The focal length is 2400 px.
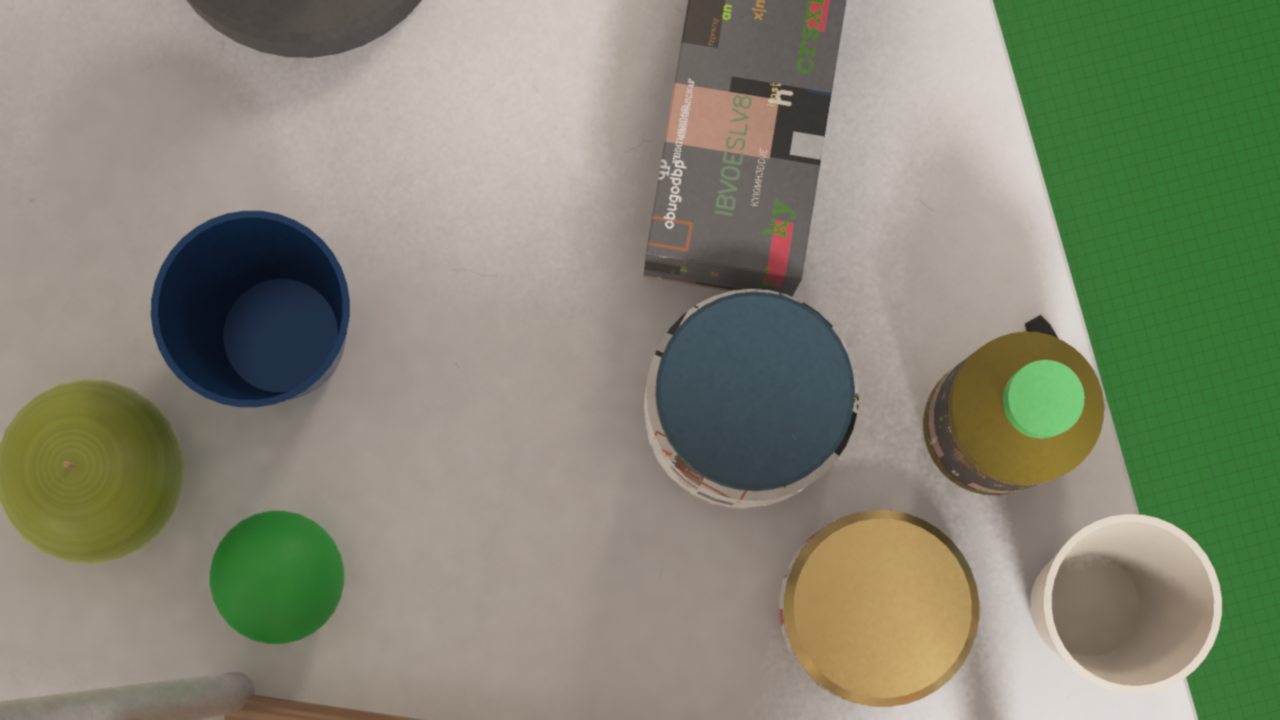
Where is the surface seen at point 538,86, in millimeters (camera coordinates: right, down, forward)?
(-46, -125, 1093)

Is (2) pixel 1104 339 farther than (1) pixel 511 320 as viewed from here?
Yes

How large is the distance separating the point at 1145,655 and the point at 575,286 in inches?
11.73

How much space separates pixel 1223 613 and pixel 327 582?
0.854 metres

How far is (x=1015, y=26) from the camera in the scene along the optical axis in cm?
172.2

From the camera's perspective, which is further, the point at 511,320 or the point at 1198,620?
the point at 511,320

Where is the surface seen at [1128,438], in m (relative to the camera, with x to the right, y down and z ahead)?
(0.344, 0.055, 1.690)

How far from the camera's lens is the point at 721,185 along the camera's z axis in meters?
1.018

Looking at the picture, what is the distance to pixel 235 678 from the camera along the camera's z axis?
102.6cm

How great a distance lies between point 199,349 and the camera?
40.61 inches

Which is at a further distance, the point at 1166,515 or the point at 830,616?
the point at 1166,515

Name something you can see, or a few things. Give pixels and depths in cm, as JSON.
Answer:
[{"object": "can", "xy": [879, 608], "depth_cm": 103.4}, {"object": "jar", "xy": [750, 398], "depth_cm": 98.0}]

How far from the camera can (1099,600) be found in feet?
3.500

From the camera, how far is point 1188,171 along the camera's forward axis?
1.712 metres

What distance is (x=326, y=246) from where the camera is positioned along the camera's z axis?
98.7cm

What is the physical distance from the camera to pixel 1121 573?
3.505 feet

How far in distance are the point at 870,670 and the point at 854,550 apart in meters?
0.052

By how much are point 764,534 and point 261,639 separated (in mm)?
226
